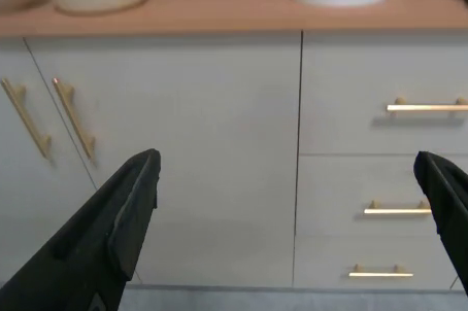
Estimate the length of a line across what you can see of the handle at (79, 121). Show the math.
Actual span: about 12.5 cm
Edges: (60, 80), (94, 153)
Apparent span = sqrt((94 - 60)^2 + (153 - 80)^2) = 81 px
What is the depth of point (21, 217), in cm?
66.5
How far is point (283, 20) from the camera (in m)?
0.383
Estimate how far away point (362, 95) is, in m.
0.463
